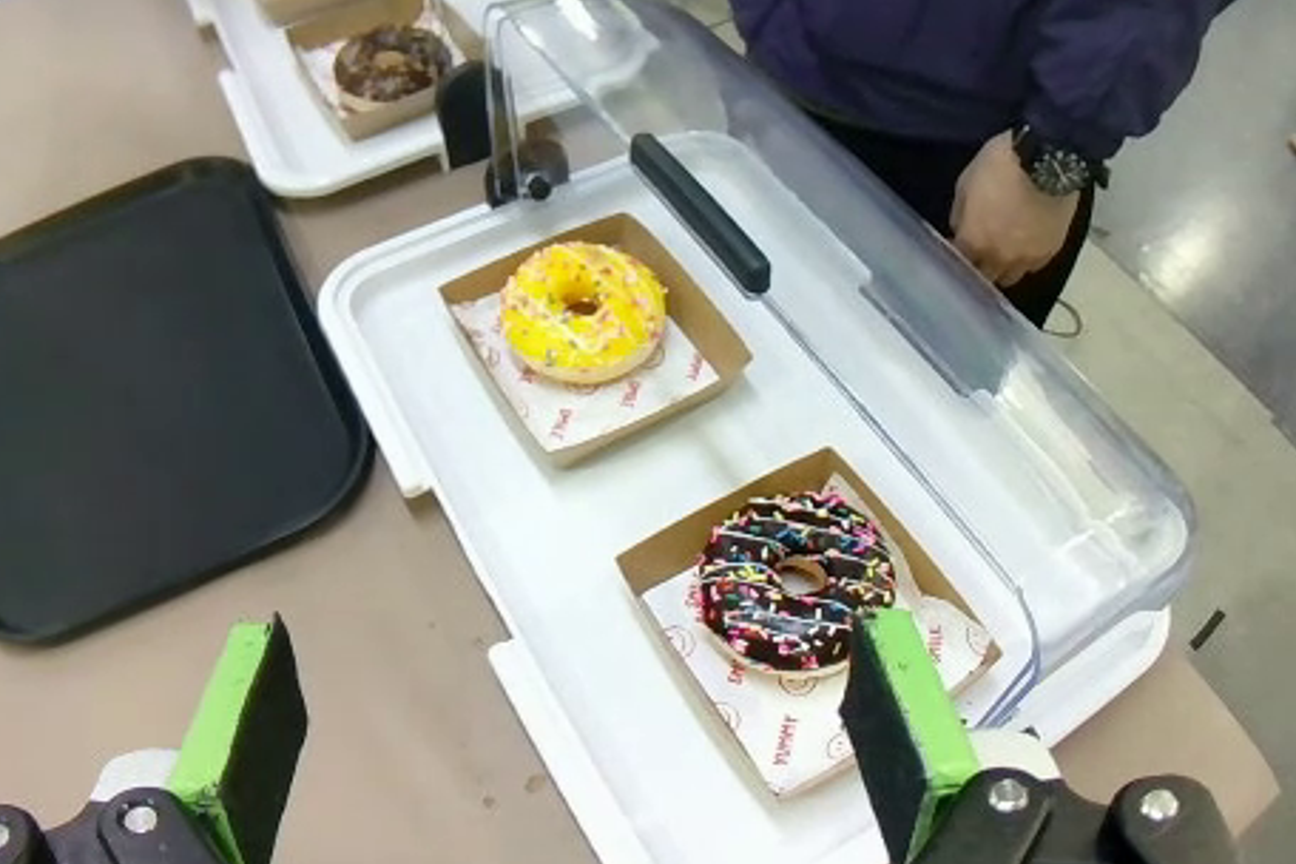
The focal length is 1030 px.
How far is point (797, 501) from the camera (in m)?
0.490
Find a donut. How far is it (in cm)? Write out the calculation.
Position in the image: (780, 632)
Edge pixels: (697, 582), (893, 582)
Span in the image = 893 - 697 = 196 px
Actual span ≈ 9.2 cm
Depth = focal length · actual span / span in the image = 1030 · 9.2 / 196 = 48.3 cm
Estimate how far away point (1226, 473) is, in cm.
149.6
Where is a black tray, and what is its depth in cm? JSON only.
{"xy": [146, 413], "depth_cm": 57.8}
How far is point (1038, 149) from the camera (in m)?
0.580
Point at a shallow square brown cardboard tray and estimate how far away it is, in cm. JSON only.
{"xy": [703, 322], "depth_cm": 58.9}
